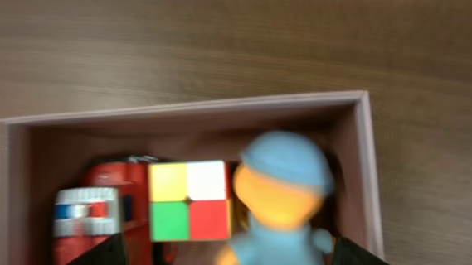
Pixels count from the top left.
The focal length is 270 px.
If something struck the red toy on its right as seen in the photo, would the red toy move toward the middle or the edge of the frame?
the edge

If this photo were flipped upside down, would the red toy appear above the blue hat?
yes

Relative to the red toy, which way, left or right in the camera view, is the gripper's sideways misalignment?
right

